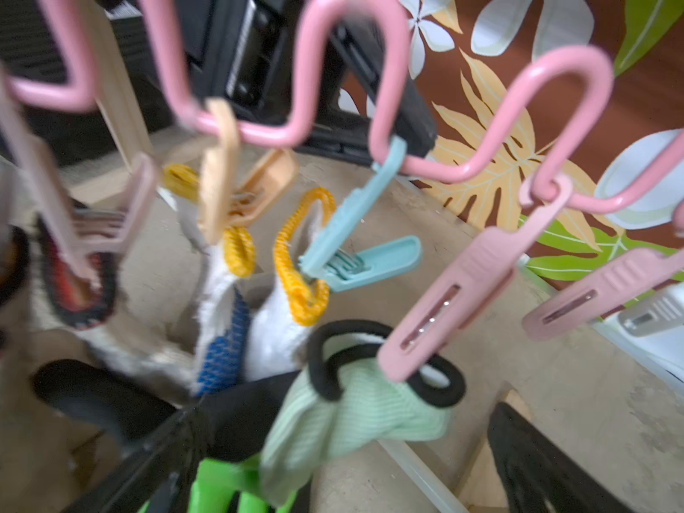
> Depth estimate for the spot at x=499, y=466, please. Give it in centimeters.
8.9cm
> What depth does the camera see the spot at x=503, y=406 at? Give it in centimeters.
8.9cm
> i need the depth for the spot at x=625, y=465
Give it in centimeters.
25.5cm
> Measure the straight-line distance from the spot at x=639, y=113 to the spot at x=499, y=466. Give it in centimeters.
32.3cm
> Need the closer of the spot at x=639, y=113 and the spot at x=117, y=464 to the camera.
the spot at x=117, y=464
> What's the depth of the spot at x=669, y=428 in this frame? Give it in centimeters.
28.3cm
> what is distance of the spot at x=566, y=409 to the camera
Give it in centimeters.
27.3cm
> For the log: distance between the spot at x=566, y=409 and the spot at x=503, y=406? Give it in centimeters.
26.5cm
